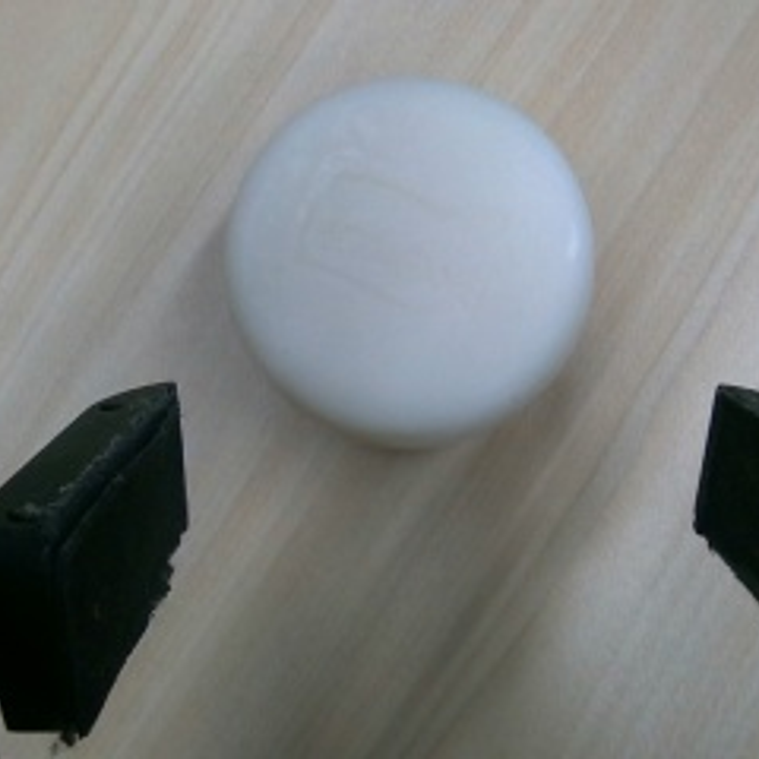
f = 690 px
Operator: What's the camera depth reading for the white soap bar in metres? Leave out the unit.
Robot: 0.113
Operator: Would a 0.05m slot accommodate the white soap bar widthwise?
Robot: nope
